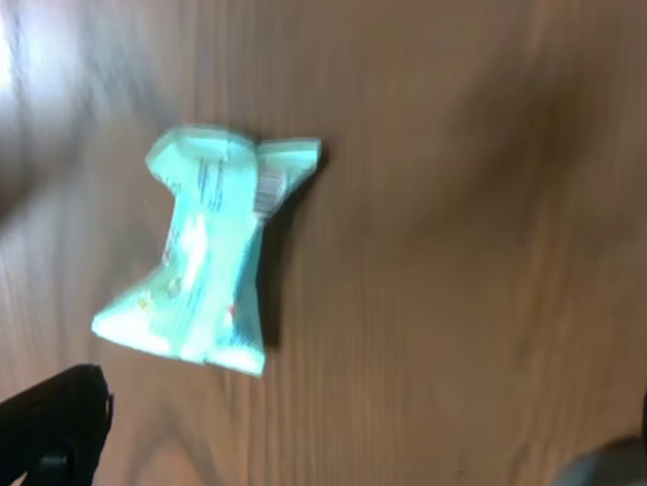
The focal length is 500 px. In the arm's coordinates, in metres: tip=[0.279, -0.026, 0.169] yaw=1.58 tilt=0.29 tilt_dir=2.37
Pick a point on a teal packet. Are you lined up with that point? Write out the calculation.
Teal packet: at (182, 317)
Going straight down, the gripper lands at: (279, 216)
Gap right in the picture ~ -0.046 m
Gap up in the picture ~ -0.049 m
Picture right, in the arm's axes = (cos(yaw), sin(yaw)) = (cos(1.58), sin(1.58)) = (-0.009, 1.000)
Picture up, in the arm's axes = (-sin(yaw), cos(yaw)) = (-1.000, -0.009)
Move = gap right * picture right + gap up * picture up = -0.046 * (-0.009, 1.000) + (-0.049) * (-1.000, -0.009) = (0.049, -0.046) m
New position = tip + move = (0.279, -0.026) + (0.049, -0.046) = (0.328, -0.072) m
Distance to move = sqrt(0.049**2 + (-0.046)**2) = 0.067 m
Lined up (within 0.02 m)? 0.067 >= 0.02, so no
